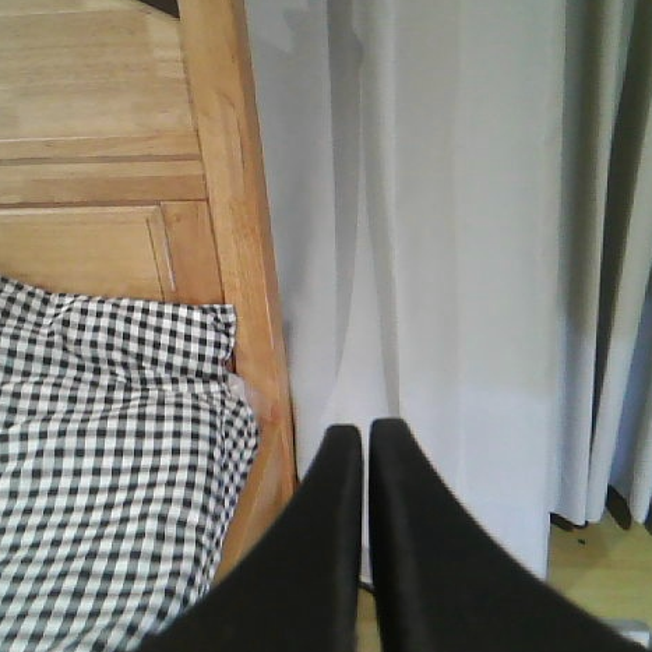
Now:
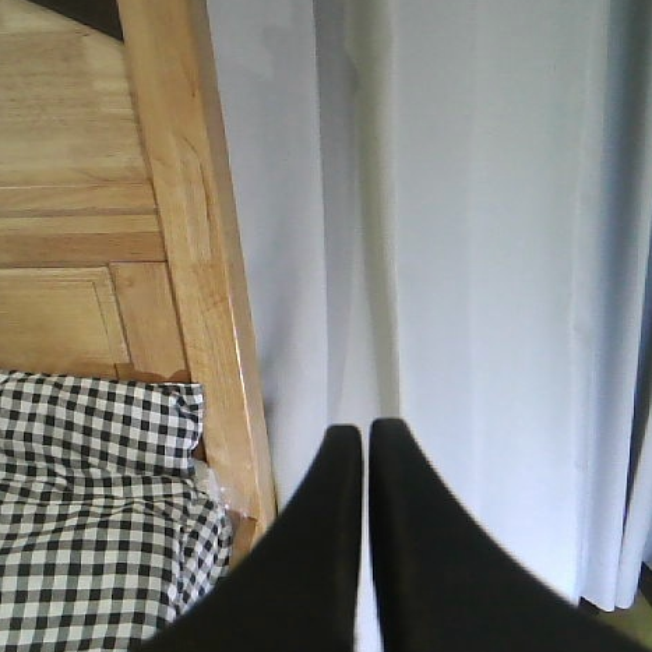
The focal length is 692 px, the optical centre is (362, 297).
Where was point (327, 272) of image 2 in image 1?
[336, 217]
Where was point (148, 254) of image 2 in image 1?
[193, 194]
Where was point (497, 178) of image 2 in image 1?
[478, 134]
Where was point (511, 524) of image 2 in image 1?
[491, 432]
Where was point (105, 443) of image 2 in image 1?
[156, 350]
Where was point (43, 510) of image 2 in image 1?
[111, 396]
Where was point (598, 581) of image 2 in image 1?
[569, 497]
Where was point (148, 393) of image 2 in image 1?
[190, 312]
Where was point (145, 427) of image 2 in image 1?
[188, 339]
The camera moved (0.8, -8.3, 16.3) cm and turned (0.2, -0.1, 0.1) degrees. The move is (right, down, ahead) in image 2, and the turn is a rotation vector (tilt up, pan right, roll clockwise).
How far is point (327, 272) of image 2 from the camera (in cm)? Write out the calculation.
In image 1: (336, 217)
Lens distortion: small
With the camera's turn undone = (336, 217) rotated by (-0.2, 0.1, -0.1) degrees = (337, 219)
Shift in y = 219 − 272 = -53 px
Pixels from centre = 219 − 297 = -78 px
Depth = (focal length × move down − pixels from centre × move ahead) ÷ shift = (692 × (-8.3) − (-78) × 16.3) ÷ (-53) = (-5743.6 − (-1271.4)) ÷ (-53) = -4472.2 ÷ (-53) = 84.4 cm
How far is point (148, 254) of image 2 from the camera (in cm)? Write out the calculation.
In image 1: (193, 194)
Lens distortion: small
With the camera's turn undone = (193, 194) rotated by (-0.2, 0.1, -0.1) degrees = (194, 197)
Shift in y = 197 − 254 = -57 px
Pixels from centre = 197 − 297 = -100 px
Depth = (focal length × move down − pixels from centre × move ahead) ÷ shift = (692 × (-8.3) − (-100) × 16.3) ÷ (-57) = (-5743.6 − (-1630)) ÷ (-57) = -4113.6 ÷ (-57) = 72.2 cm
